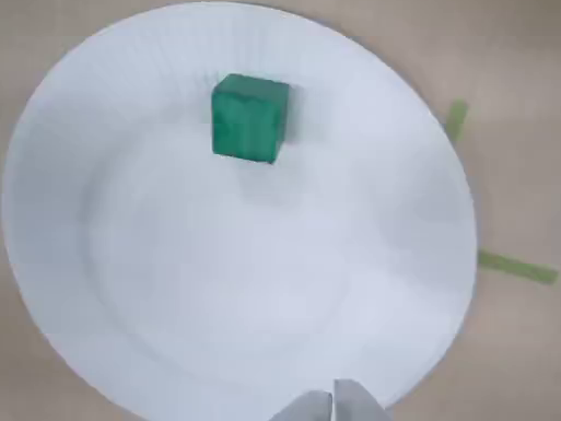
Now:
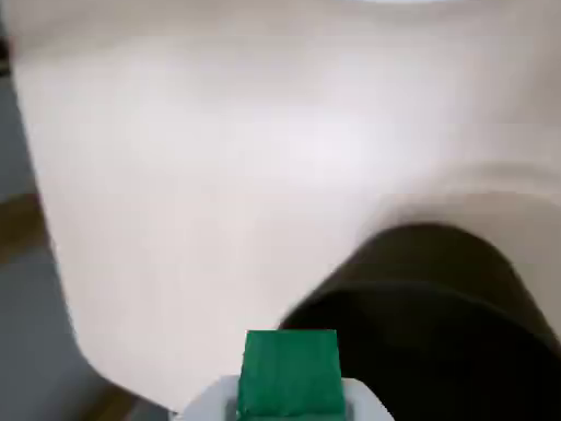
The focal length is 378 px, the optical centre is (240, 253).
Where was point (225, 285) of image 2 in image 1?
out of view
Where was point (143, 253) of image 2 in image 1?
out of view
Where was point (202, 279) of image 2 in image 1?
out of view
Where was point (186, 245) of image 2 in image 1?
out of view
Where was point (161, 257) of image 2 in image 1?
out of view
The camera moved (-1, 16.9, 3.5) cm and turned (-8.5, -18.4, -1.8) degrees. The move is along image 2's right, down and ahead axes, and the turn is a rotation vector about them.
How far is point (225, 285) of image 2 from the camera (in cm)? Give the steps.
Match in image 1: out of view, so can't triangulate
Depth by eye ≈ 35.1 cm
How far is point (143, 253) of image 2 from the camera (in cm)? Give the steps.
Match in image 1: out of view, so can't triangulate
Depth by eye ≈ 38.3 cm
